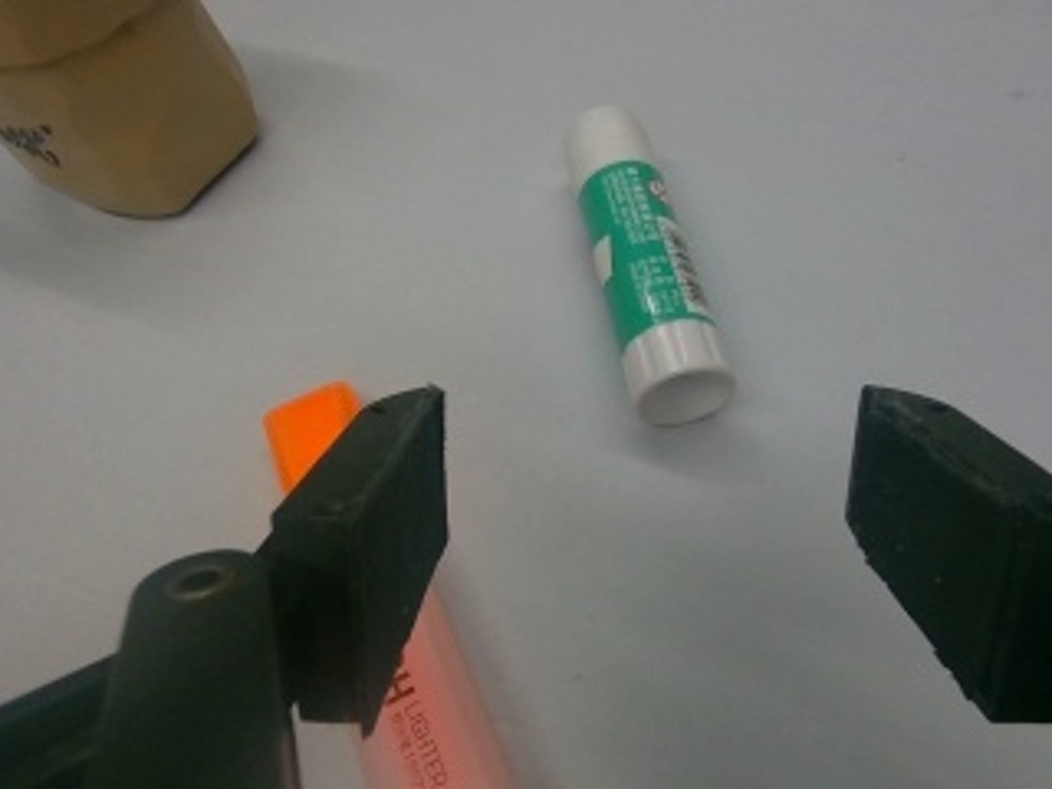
- For my lab report, what is the width of the glue stick? I need it in inches.
- approximately 0.9 inches
- How far away from the viewer does the glue stick sit? I need it in inches.
- approximately 6.9 inches
- Estimate the distance from the camera to the highlighter. I need it in inches.
- approximately 5.3 inches
